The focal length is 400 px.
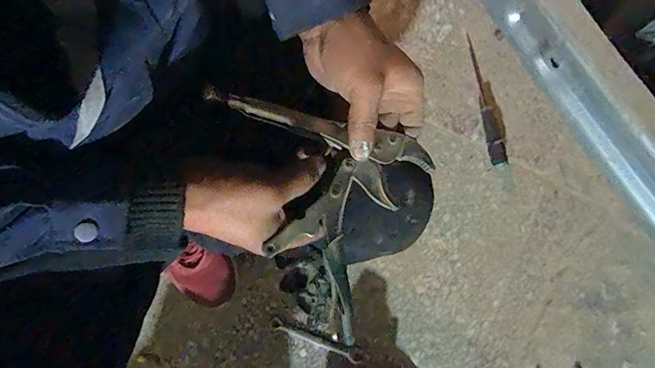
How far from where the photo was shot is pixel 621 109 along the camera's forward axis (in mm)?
298

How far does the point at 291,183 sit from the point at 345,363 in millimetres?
452

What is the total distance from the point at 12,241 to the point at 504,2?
422 mm

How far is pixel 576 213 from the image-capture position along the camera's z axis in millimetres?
719

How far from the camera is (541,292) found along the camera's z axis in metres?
0.696

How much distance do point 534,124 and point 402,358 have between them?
1.624 ft

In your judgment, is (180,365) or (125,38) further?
(180,365)

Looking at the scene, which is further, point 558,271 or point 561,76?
point 558,271

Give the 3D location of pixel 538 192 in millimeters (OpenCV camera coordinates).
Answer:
(387, 15, 728)

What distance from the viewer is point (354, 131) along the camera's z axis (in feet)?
1.150

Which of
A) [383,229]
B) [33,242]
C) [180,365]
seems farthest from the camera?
[180,365]

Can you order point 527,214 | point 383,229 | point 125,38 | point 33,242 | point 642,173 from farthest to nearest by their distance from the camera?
point 527,214 > point 383,229 > point 642,173 > point 33,242 > point 125,38

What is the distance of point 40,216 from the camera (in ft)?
0.839

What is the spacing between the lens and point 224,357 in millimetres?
657

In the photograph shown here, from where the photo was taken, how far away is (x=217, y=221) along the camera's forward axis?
0.310m

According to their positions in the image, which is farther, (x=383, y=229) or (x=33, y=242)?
(x=383, y=229)

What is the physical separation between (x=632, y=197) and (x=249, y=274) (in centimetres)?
54.3

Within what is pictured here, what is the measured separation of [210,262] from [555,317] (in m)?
0.594

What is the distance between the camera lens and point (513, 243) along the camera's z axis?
70.9 cm

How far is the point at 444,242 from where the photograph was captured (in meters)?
0.704

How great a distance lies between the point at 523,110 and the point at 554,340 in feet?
1.363

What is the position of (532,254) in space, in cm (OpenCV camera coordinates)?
(36.5, 12.6, 70.7)

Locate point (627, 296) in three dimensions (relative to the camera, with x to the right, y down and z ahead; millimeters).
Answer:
(520, 195, 689)
